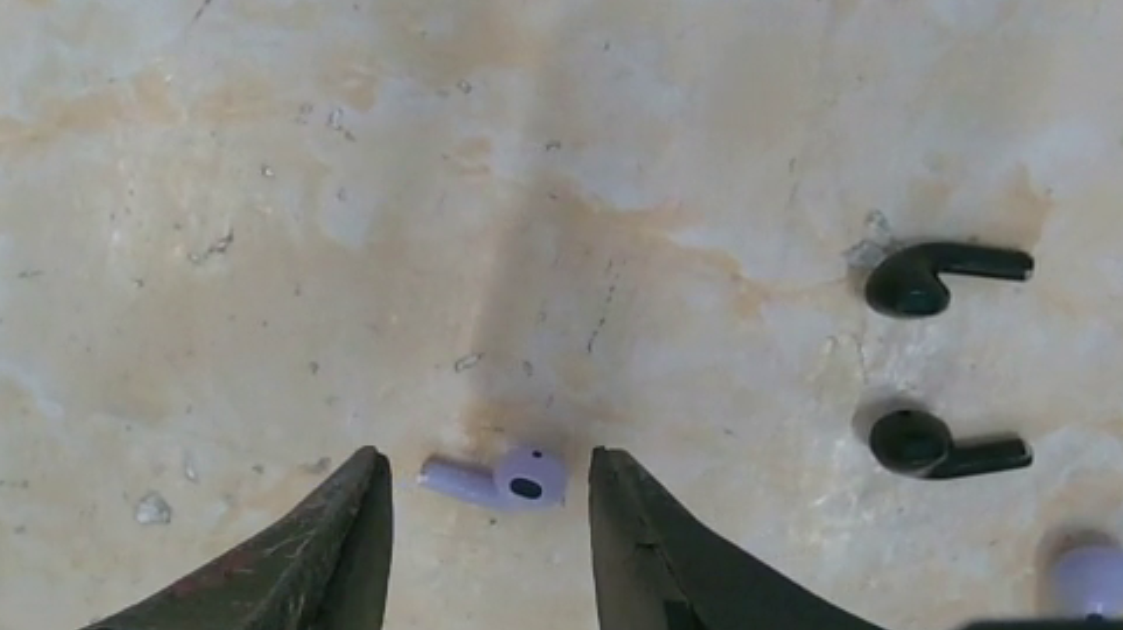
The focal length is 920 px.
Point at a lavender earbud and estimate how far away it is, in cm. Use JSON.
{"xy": [526, 479], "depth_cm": 20.1}
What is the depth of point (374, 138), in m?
0.194
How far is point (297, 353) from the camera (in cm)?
20.4
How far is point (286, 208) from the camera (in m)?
0.199
